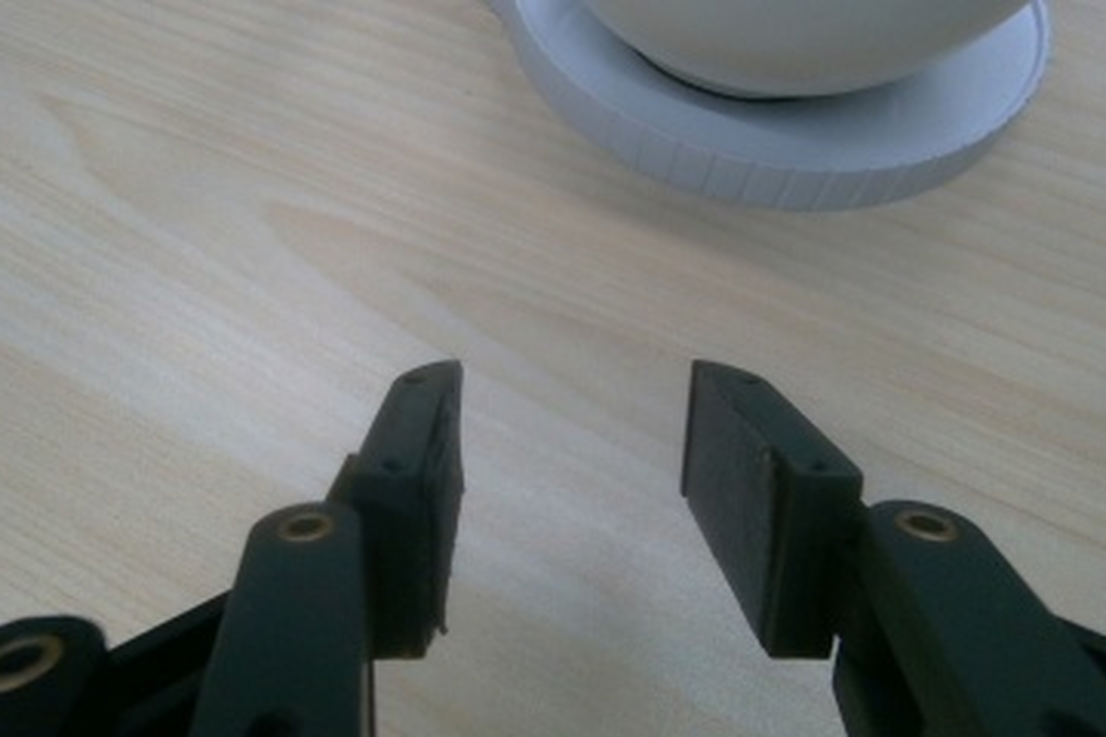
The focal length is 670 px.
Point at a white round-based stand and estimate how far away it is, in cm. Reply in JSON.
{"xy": [840, 152], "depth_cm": 17.5}
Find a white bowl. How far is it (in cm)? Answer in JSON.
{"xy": [745, 47], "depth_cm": 15.3}
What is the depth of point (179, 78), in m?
0.201
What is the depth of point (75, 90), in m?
0.198
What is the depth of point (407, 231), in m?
0.178
